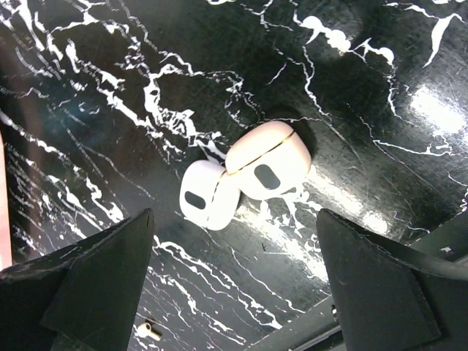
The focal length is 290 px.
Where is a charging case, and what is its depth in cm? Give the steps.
Pixel: (268, 161)
Edges: (236, 183), (301, 140)
Apparent size = √((301 - 236)² + (183 - 140)²) = 78 px
True size ≈ 5.0 cm
Distance = focal length × true size / apparent size = 290 × 5.0 / 78 = 18.6 cm
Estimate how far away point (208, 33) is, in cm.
17.9
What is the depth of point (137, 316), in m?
0.378
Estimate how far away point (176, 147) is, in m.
0.228
